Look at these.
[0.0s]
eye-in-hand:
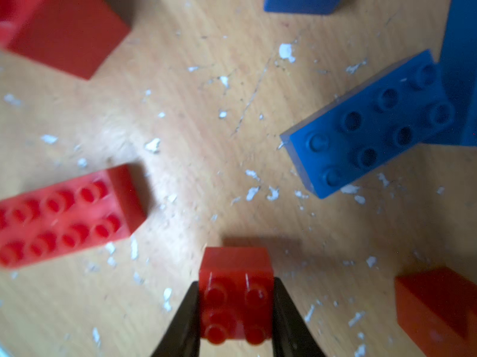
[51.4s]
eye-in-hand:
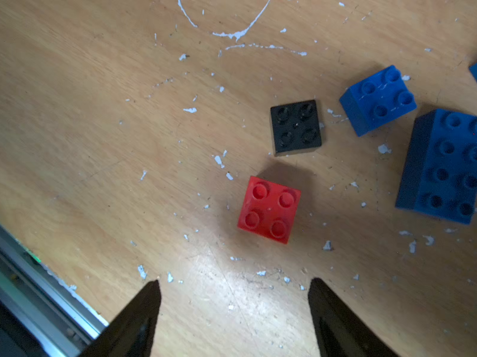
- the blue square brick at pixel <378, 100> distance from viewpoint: 5 inches
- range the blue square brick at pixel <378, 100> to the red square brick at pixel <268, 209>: 4 inches
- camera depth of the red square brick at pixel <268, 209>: 5 inches
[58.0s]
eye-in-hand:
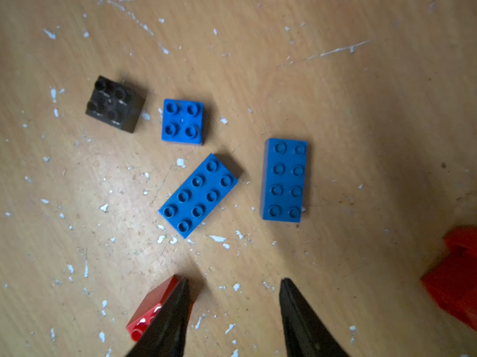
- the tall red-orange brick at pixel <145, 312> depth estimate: 6 inches
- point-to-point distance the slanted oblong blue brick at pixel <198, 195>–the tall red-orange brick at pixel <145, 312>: 3 inches
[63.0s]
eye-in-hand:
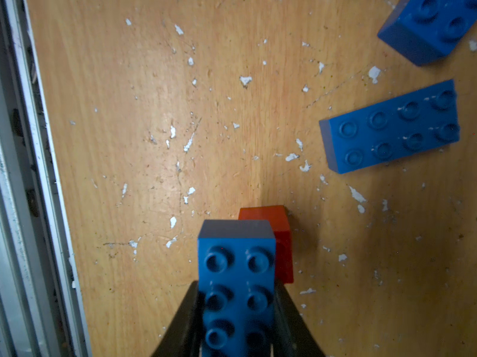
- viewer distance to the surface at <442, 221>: 6 inches
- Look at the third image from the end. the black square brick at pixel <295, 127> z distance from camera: 6 inches
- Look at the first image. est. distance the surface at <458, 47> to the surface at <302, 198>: 4 inches
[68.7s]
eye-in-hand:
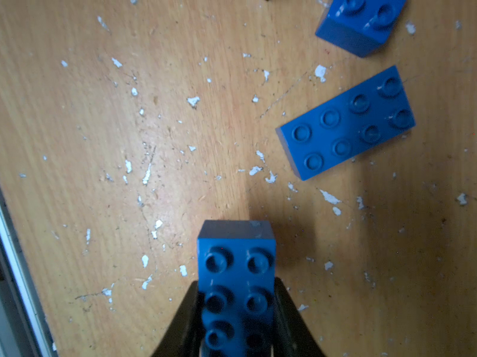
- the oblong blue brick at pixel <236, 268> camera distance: 3 inches
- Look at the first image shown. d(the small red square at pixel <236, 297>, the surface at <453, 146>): 5 inches
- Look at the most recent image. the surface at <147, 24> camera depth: 5 inches
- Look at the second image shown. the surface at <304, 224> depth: 6 inches
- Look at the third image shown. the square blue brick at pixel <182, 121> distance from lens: 6 inches
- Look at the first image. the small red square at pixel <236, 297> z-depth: 3 inches
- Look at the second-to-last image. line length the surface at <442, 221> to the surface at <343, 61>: 5 inches
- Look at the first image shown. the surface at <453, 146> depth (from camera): 4 inches
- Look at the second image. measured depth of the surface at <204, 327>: 6 inches
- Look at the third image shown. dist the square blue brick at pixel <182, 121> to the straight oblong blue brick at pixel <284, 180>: 4 inches
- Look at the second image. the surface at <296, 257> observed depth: 6 inches
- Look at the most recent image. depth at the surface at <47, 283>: 6 inches
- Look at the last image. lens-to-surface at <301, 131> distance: 4 inches
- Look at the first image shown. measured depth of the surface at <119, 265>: 5 inches
